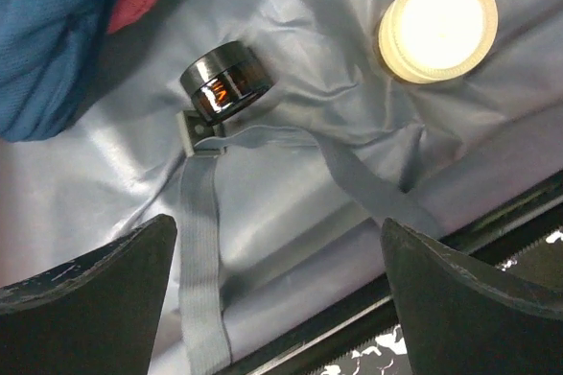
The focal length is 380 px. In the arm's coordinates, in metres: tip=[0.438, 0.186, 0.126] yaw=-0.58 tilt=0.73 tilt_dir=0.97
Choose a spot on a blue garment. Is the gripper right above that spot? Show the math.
Blue garment: pixel (43, 0)
Spot straight below the gripper: (275, 194)
Error right in the picture ≈ -0.086 m
Error up in the picture ≈ 0.088 m
Picture right, in the arm's axes = (cos(yaw), sin(yaw)) = (cos(-0.58), sin(-0.58)) = (0.836, -0.548)
Picture up, in the arm's axes = (-sin(yaw), cos(yaw)) = (0.548, 0.836)
Move = error right × picture right + error up × picture up = -0.086 × (0.836, -0.548) + 0.088 × (0.548, 0.836) = (-0.024, 0.121) m
Target = tip + move = (0.438, 0.186) + (-0.024, 0.121) = (0.414, 0.307) m
Length of the move = √((-0.024)² + 0.121²) = 0.123 m
Lined up (within 0.02 m)? 0.123 ≥ 0.02, so no
